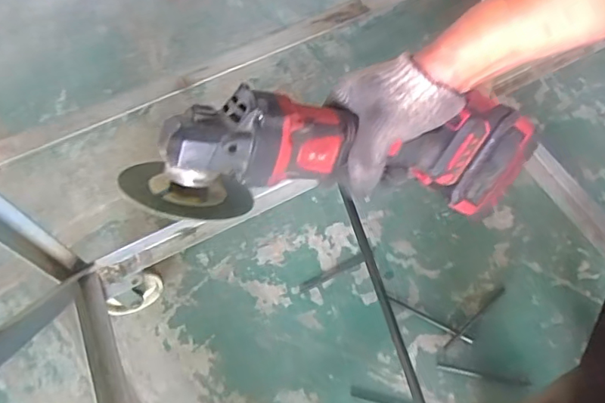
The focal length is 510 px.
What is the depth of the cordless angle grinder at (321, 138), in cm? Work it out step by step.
Edge pixels: (124, 170), (522, 168)
Physical size ≈ 35.3 cm
Apparent size = √((522 - 124)² + (170 - 168)²) = 398 px
Distance from the camera = focal length · physical size / apparent size = 510 · 35.3 / 398 = 45.2 cm
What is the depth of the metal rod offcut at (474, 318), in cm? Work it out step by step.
Edge pixels: (501, 285), (446, 349)
Physical size ≈ 17.3 cm
Apparent size = √((501 - 446)² + (349 - 285)²) = 84 px
Distance from the camera = focal length · physical size / apparent size = 510 · 17.3 / 84 = 105.0 cm
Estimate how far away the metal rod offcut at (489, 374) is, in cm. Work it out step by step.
Edge pixels: (437, 365), (530, 384)
Physical size ≈ 18.4 cm
Apparent size = √((530 - 437)² + (384 - 365)²) = 95 px
Distance from the camera = focal length · physical size / apparent size = 510 · 18.4 / 95 = 98.8 cm
